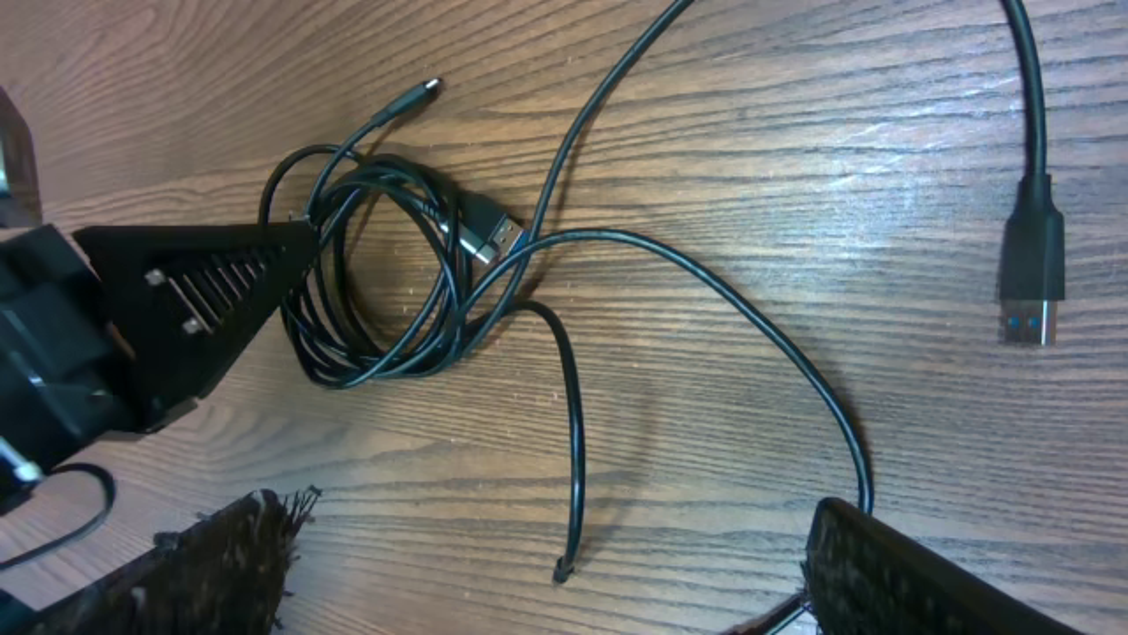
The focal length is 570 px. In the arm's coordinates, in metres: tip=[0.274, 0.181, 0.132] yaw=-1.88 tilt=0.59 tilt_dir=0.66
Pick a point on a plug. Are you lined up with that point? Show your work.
Plug: at (1031, 267)
Where the gripper would land: (740, 372)
Error right in the picture ≈ 0.084 m
Error up in the picture ≈ 0.042 m
Picture right, in the arm's axes = (cos(yaw), sin(yaw)) = (cos(-1.88), sin(-1.88)) = (-0.304, -0.953)
Picture up, in the arm's axes = (-sin(yaw), cos(yaw)) = (0.953, -0.304)
Move = error right × picture right + error up × picture up = 0.084 × (-0.304, -0.953) + 0.042 × (0.953, -0.304) = (0.014, -0.093) m
Target = tip + move = (0.274, 0.181) + (0.014, -0.093) = (0.288, 0.088) m
Length of the move = √(0.014² + (-0.093)²) = 0.094 m
Lined up (within 0.02 m)? 0.094 ≥ 0.02, so no
